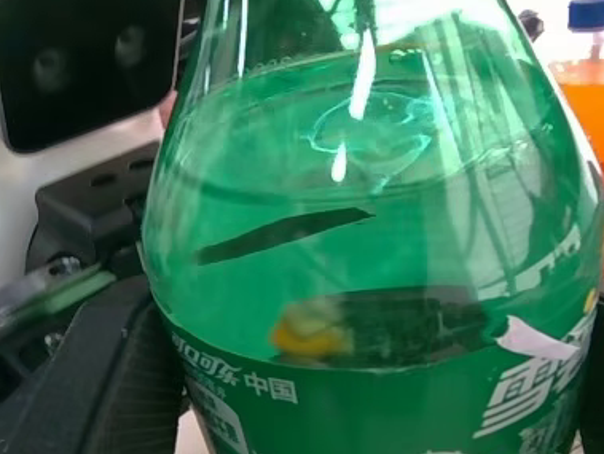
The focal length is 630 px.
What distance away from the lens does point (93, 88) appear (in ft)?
0.40

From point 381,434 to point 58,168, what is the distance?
0.10 metres

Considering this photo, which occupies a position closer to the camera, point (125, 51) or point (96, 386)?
point (96, 386)

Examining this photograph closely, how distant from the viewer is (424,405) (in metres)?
0.07

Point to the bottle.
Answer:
(373, 316)

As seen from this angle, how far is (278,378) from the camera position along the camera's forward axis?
0.07 metres

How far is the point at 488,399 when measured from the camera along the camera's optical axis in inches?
2.57

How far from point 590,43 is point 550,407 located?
13.71 inches

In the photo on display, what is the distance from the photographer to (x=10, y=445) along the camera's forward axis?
59mm

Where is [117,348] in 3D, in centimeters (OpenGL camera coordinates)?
(-2.1, -1.4, -7.1)

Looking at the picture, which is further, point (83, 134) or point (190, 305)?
point (83, 134)

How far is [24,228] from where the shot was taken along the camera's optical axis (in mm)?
141

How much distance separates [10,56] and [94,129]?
0.97 inches

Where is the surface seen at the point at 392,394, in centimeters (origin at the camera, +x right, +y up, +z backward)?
(0.9, -1.7, -6.4)

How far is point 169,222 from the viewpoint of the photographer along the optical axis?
74 mm

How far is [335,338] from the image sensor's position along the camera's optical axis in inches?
2.52

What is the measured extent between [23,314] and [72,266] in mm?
15
